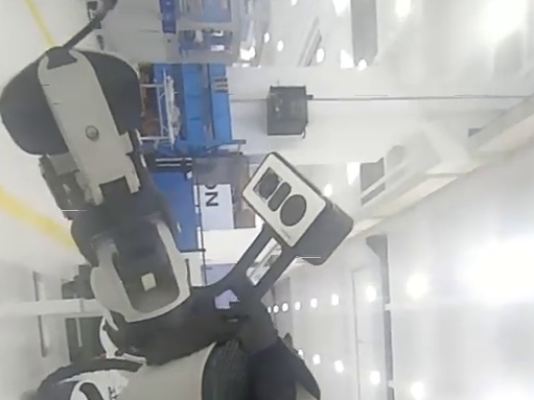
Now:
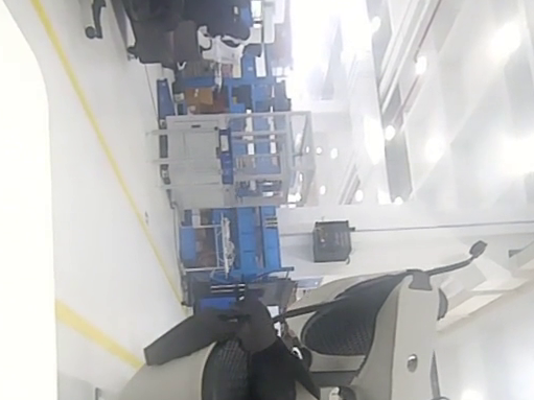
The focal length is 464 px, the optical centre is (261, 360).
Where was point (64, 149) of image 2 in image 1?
out of view
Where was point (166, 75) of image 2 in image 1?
out of view
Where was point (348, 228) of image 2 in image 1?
[305, 95]
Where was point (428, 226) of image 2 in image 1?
[391, 96]
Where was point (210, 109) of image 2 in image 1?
out of view
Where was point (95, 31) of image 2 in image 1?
out of view
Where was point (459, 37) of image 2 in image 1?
out of view
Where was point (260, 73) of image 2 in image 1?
out of view
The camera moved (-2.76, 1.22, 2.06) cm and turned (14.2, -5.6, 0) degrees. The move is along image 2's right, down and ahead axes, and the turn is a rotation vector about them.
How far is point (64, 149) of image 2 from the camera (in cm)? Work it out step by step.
In image 1: out of view, so can't triangulate
Estimated depth ≈ 253.0 cm
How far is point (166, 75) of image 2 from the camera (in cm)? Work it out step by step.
In image 1: out of view, so can't triangulate
Estimated depth ≈ 561.1 cm
